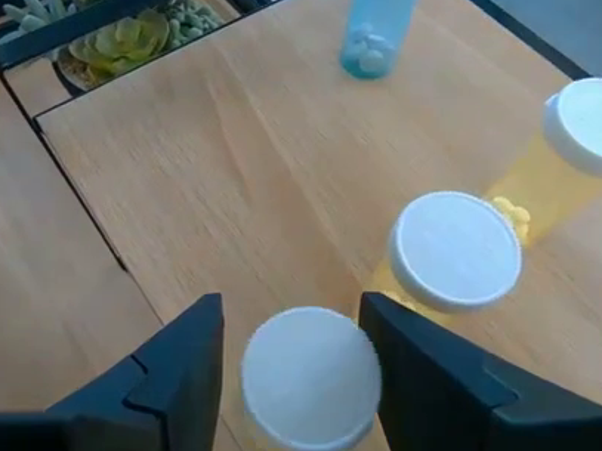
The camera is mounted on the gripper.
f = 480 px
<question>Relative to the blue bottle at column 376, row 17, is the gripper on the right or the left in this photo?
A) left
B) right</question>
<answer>A) left</answer>
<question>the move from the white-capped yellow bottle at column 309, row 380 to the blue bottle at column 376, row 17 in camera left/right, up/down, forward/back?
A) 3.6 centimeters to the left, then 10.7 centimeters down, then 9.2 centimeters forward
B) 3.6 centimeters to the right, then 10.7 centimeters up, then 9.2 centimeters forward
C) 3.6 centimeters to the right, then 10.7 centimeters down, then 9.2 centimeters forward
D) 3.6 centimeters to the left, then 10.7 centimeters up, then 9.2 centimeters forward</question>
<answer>B) 3.6 centimeters to the right, then 10.7 centimeters up, then 9.2 centimeters forward</answer>
